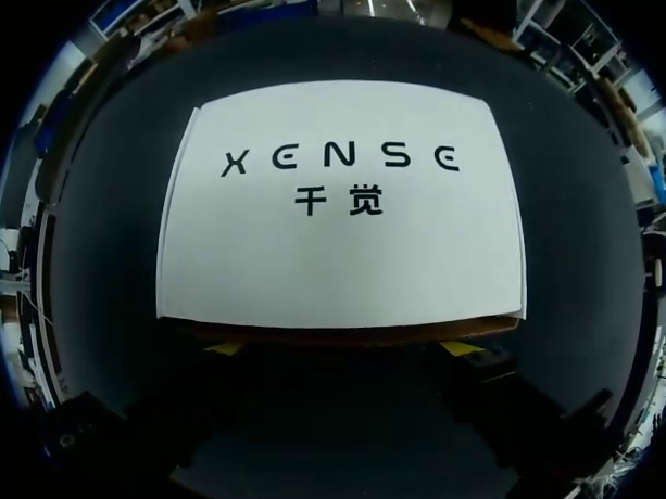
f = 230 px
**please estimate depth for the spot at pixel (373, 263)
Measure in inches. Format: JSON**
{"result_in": 3.7}

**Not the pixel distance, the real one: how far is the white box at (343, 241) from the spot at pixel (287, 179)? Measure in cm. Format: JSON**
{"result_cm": 3.9}

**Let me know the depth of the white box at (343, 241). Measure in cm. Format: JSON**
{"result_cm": 9.5}

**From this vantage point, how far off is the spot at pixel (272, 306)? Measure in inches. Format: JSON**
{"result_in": 3.6}

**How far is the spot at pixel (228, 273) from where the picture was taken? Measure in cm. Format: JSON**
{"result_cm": 9.5}

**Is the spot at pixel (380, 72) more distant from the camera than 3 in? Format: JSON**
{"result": true}

